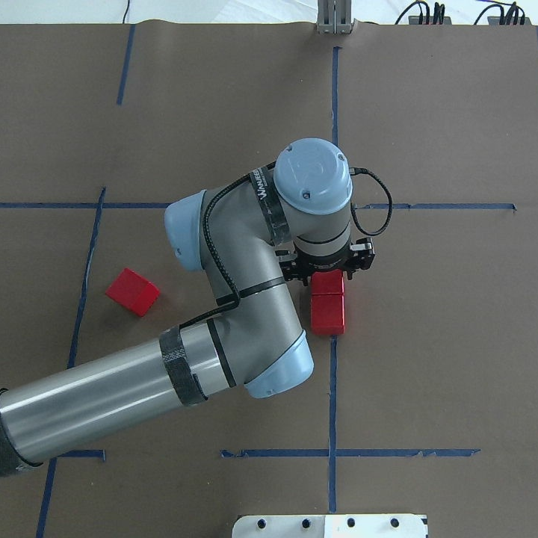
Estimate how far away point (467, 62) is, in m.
1.013
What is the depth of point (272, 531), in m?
0.708
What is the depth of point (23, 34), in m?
1.024
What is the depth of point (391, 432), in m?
0.767
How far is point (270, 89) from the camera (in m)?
0.980
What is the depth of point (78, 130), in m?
0.943
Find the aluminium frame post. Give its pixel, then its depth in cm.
(332, 16), 99.2 cm
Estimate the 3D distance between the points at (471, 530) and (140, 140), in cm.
83.2
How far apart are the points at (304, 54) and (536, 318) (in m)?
0.654
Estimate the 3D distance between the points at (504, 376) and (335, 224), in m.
0.398
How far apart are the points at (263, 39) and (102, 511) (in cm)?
86.0
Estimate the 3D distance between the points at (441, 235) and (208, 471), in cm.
51.6
